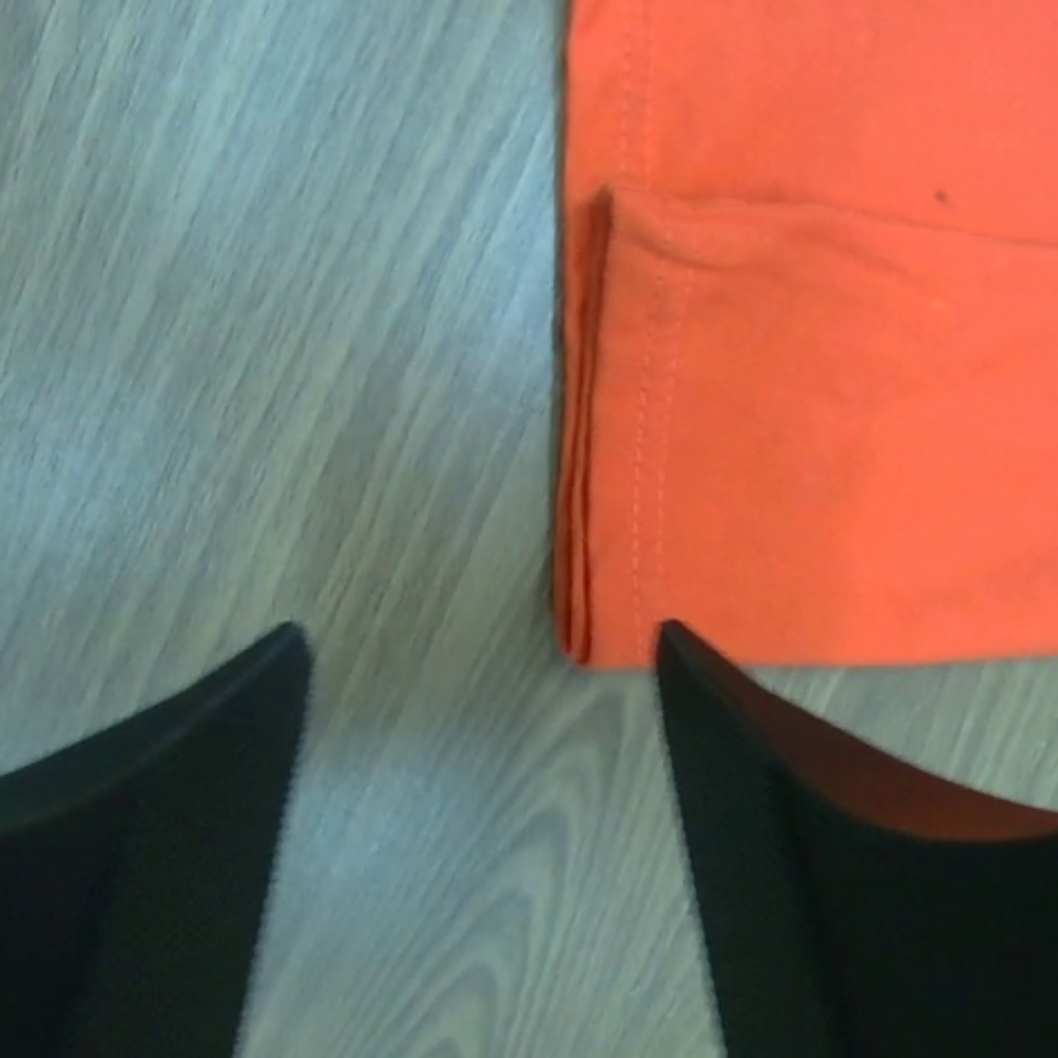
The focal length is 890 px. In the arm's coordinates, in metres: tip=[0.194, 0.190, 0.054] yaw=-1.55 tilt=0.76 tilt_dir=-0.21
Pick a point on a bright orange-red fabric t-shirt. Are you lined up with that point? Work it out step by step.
Bright orange-red fabric t-shirt: pixel (862, 322)
Where the gripper would land if it went straight down: (444, 592)
Gap right in the picture ≈ 0.094 m
Gap up in the picture ≈ 0.056 m
Picture right, in the arm's axes = (cos(yaw), sin(yaw)) = (cos(-1.55), sin(-1.55)) = (0.021, -1.000)
Picture up, in the arm's axes = (-sin(yaw), cos(yaw)) = (1.000, 0.021)
Move = gap right · picture right + gap up · picture up = 0.094 · (0.021, -1.000) + 0.056 · (1.000, 0.021) = (0.058, -0.093) m
Target = tip + move = (0.194, 0.190) + (0.058, -0.093) = (0.252, 0.097) m
Length of the move = √(0.058² + (-0.093)²) = 0.110 m
Lined up (within 0.02 m)? 0.110 ≥ 0.02, so no
